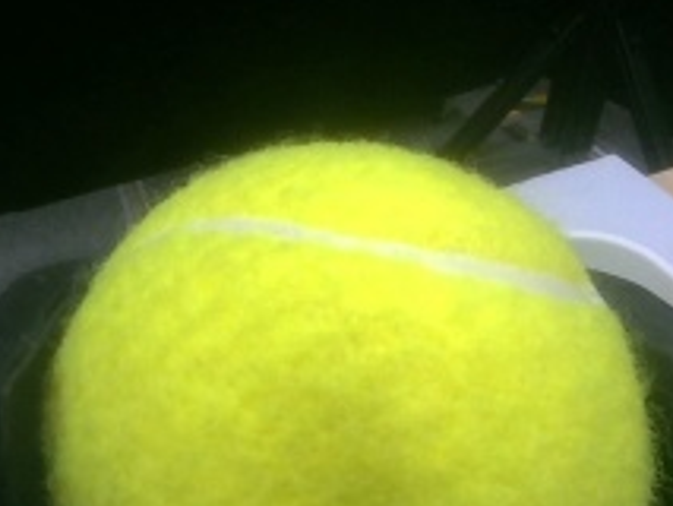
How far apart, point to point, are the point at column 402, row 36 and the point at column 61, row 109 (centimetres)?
approx. 59.9 cm

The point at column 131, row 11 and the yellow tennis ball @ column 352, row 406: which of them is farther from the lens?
the point at column 131, row 11

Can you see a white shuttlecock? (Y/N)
N

